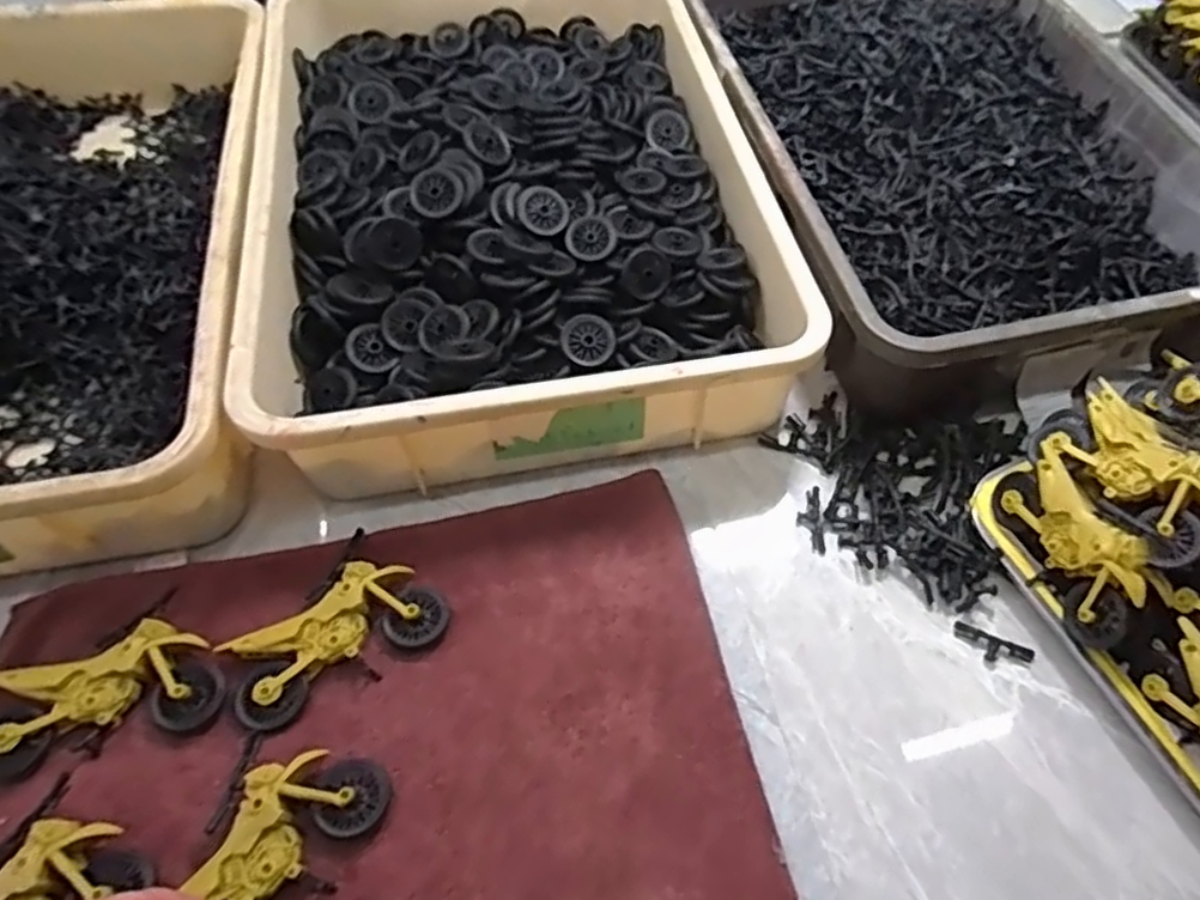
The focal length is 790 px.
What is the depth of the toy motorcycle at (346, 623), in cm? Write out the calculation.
Edge pixels: (235, 712), (415, 570)
Real span ≈ 13.1 cm
Span in the image = √((415 - 235)² + (712 - 570)²) = 229 px
Depth = focal length × real span / span in the image = 790 × 13.1 / 229 = 45.2 cm
